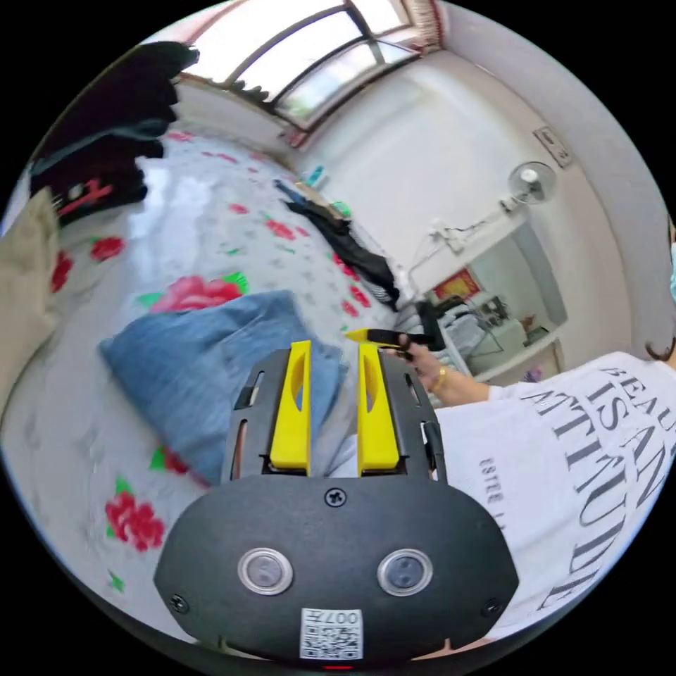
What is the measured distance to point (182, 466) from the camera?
16.1cm

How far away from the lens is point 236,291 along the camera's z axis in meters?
0.362
